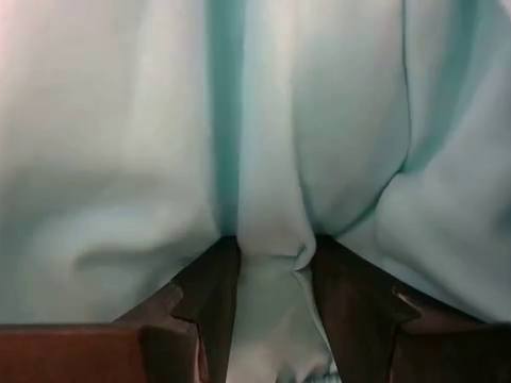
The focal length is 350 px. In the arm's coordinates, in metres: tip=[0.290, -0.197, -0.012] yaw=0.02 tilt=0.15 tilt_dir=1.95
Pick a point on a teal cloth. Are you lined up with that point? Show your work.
Teal cloth: pixel (268, 239)
Going straight down, the gripper lands at: (272, 255)
Offset right in the picture ≈ -0.001 m
Offset up in the picture ≈ 0.008 m
Picture right, in the arm's axes = (cos(yaw), sin(yaw)) = (cos(0.02), sin(0.02)) = (1.000, 0.020)
Picture up, in the arm's axes = (-sin(yaw), cos(yaw)) = (-0.020, 1.000)
Move = offset right × picture right + offset up × picture up = -0.001 × (1.000, 0.020) + 0.008 × (-0.020, 1.000) = (-0.001, 0.008) m
New position = tip + move = (0.290, -0.197) + (-0.001, 0.008) = (0.289, -0.189) m
Distance to move = √((-0.001)² + 0.008²) = 0.008 m
Lined up (within 0.02 m)? 0.008 < 0.02, so yes
